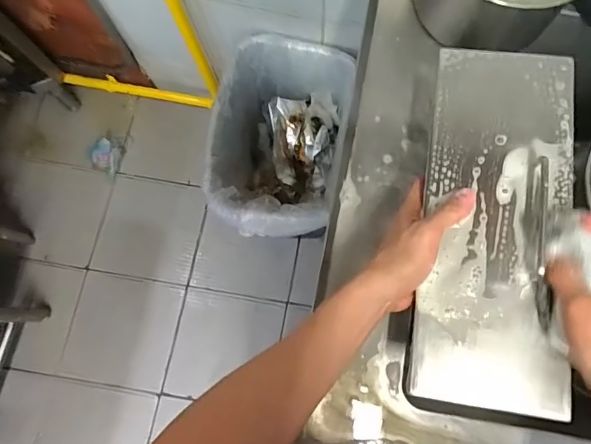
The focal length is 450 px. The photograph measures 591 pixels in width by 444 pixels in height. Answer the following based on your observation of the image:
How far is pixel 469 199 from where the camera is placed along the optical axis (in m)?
0.397

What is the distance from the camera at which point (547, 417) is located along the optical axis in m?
0.369

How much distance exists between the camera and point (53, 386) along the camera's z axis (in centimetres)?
141.0

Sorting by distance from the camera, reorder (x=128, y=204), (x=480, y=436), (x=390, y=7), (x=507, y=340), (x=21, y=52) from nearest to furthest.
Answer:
(x=507, y=340) < (x=480, y=436) < (x=390, y=7) < (x=21, y=52) < (x=128, y=204)

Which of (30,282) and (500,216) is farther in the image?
(30,282)

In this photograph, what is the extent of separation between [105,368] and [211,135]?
888 mm

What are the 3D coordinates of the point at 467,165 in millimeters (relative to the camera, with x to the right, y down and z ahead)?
(165, -54, 413)

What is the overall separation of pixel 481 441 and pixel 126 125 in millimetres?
1342

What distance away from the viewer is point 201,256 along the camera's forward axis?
140.5 cm

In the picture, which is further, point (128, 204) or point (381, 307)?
point (128, 204)

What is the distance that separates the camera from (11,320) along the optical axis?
1.259 meters

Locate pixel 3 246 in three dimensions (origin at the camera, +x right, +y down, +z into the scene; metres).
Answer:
(-0.806, 0.062, 1.350)

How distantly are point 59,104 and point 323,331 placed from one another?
4.591 ft

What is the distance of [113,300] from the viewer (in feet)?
4.793

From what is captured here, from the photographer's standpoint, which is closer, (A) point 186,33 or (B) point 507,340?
(B) point 507,340

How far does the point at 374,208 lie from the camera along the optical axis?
1.711 ft

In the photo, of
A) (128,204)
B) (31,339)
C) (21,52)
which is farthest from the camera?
(128,204)

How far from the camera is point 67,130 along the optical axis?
1.552 m

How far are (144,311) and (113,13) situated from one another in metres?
0.872

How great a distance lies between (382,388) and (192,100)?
1.311 meters

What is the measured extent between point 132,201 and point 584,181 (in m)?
1.489

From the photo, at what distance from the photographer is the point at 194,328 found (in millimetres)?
1386

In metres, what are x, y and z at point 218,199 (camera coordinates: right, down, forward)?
(-0.148, -0.048, 0.918)
